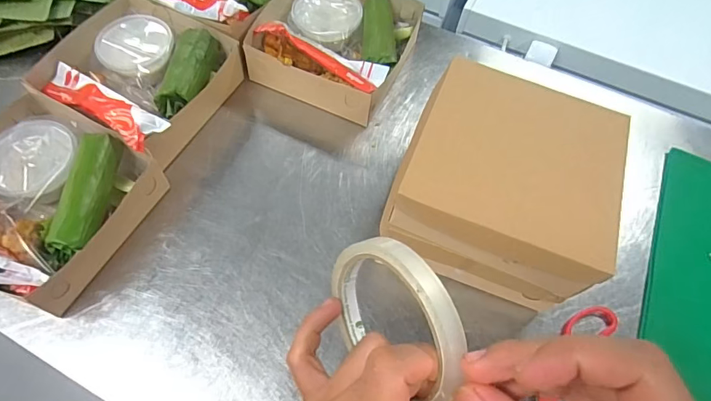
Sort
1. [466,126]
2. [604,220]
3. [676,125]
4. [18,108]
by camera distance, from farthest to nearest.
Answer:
[676,125] > [18,108] > [466,126] > [604,220]

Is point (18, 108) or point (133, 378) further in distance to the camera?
point (18, 108)

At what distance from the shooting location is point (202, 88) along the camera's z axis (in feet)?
1.862

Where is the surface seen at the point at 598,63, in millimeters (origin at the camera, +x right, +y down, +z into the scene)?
(410, -232, 773)

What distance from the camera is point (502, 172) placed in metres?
0.462

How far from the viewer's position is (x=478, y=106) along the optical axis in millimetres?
492

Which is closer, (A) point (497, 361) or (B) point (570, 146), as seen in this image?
(A) point (497, 361)

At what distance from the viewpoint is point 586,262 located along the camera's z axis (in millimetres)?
392

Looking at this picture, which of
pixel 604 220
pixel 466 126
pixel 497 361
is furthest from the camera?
pixel 466 126

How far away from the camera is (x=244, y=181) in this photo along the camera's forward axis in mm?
578

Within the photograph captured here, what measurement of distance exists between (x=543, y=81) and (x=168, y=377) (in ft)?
2.237

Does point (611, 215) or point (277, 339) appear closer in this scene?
point (611, 215)

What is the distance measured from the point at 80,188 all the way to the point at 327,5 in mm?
439

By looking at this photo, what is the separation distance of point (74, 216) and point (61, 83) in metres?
0.229

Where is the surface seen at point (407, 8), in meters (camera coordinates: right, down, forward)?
(0.079, -0.299, 0.694)

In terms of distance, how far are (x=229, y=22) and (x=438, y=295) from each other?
56.8 cm

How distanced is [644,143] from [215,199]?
0.613 metres

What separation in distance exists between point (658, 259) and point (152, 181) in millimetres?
628

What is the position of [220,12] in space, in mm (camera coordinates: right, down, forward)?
(-193, -266, 614)

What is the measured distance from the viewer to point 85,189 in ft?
1.570

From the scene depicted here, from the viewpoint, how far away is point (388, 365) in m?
0.186

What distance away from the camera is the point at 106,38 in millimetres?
605

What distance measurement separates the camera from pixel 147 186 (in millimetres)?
509
